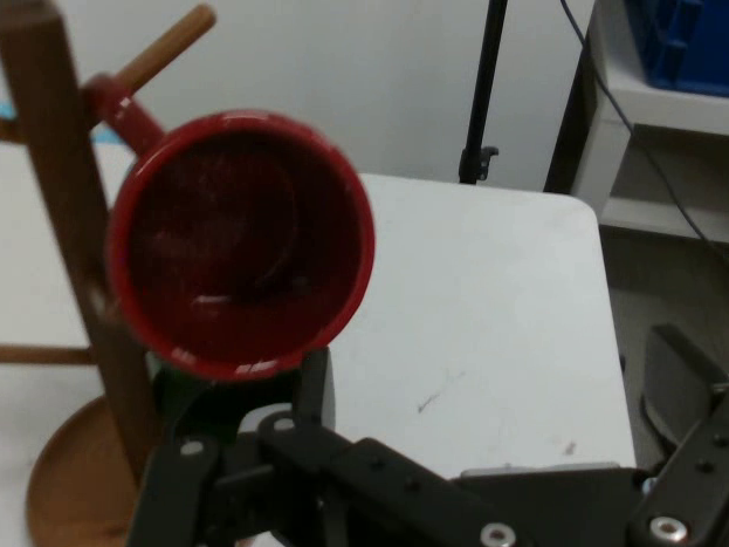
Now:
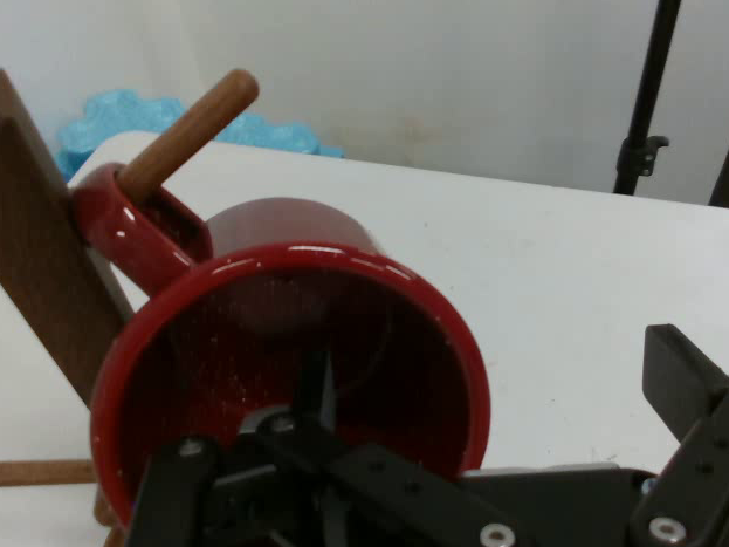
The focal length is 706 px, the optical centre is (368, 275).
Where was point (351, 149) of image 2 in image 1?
hidden
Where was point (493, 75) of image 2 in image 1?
[351, 102]
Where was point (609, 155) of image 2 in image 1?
[452, 174]
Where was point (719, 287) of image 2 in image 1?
[539, 247]
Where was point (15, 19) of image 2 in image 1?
out of view
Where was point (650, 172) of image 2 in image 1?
[485, 177]
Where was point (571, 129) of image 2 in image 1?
[420, 151]
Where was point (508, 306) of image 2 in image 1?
[379, 266]
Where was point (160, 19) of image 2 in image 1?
hidden
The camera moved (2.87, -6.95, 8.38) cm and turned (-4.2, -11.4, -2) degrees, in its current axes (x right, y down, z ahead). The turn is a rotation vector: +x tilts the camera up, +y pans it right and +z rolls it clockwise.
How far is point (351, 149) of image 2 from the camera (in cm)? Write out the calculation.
In image 1: hidden, so can't triangulate
Estimated depth ~ 111.9 cm
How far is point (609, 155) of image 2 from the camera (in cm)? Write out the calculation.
In image 1: (452, 174)
Lens distortion: small
With the camera's turn undone = (452, 174) rotated by (4.2, 11.4, 2) degrees = (607, 120)
Disparity in y = 120 - 155 = -35 px
Pixels from centre = 120 - 275 = -155 px
Depth = (focal length * move down - pixels from centre * move ahead) / disparity = (706 * (-6.95) - (-155) * 8.38) / (-35) = (-4906.7 - (-1298.9)) / (-35) = -3607.8 / (-35) = 103.1 cm
